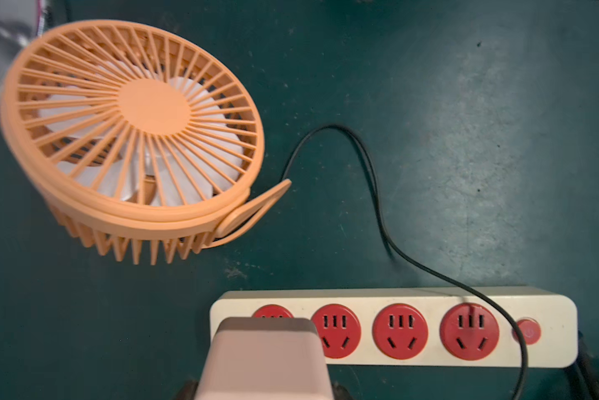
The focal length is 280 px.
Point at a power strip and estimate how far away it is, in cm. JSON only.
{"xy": [443, 331], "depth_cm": 19.2}
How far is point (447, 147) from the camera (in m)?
0.22
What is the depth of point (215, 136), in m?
0.16
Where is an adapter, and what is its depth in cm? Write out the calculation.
Location: (263, 391)
Edges: (195, 396), (334, 398)
Apparent span = sqrt((334 - 195)^2 + (398 - 396)^2) = 139 px
Physical span ≈ 3.7 cm
Depth = focal length * physical span / apparent span = 280 * 3.7 / 139 = 7.5 cm
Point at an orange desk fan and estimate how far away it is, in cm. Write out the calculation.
Location: (130, 121)
Edges: (44, 197), (234, 75)
Apparent span = sqrt((234 - 44)^2 + (197 - 75)^2) = 226 px
Physical span ≈ 12.5 cm
Depth = focal length * physical span / apparent span = 280 * 12.5 / 226 = 15.5 cm
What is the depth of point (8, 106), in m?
0.12
